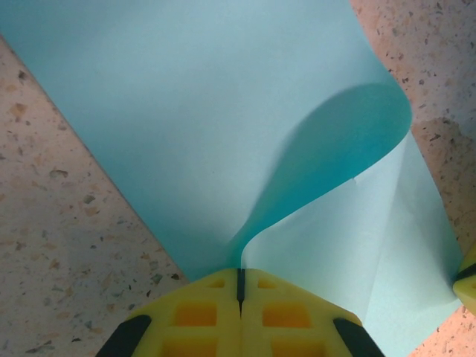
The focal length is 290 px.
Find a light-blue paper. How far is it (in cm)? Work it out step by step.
Position in the image: (243, 119)
Endpoints: (145, 222), (371, 51)
Size in pixels = sqrt((371 - 145)^2 + (222 - 51)^2) = 283 px
Real size ≈ 9.8 cm
Depth = focal length * real size / size in pixels = 290 * 9.8 / 283 = 10.0 cm
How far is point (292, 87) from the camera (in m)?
0.097
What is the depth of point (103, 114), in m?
0.082
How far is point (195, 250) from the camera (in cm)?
9.3
